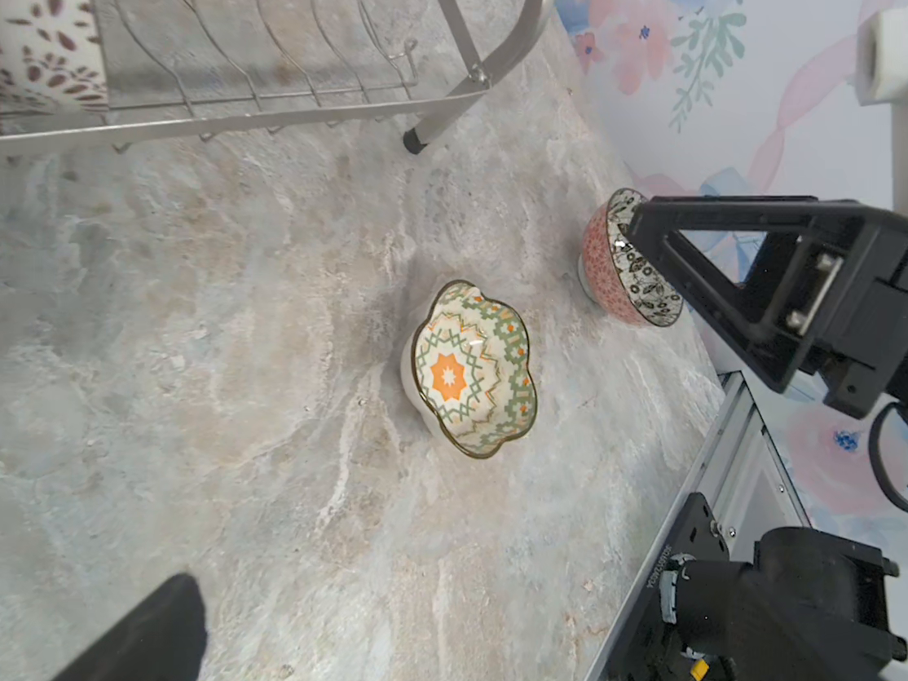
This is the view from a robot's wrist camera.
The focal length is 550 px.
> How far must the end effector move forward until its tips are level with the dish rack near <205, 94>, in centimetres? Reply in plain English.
The approach-axis offset between the TCP and the dish rack near <205, 94> is 25.1 cm.
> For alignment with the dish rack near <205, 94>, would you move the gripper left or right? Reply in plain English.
To line up with the dish rack near <205, 94>, the gripper must shift left.
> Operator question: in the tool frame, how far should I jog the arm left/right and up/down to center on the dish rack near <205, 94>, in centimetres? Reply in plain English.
The alignment correction needed for the dish rack near <205, 94> in the gripper frame is 14.2 cm to the left and 4.2 cm up.
